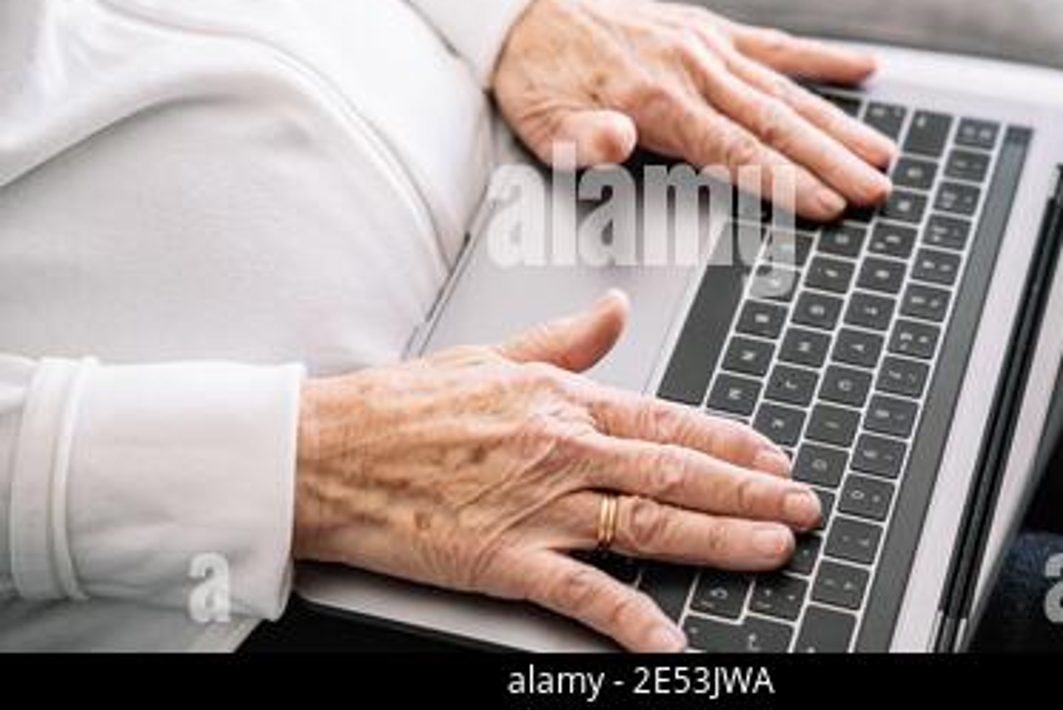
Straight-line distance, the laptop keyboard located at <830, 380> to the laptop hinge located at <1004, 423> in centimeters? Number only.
6.9

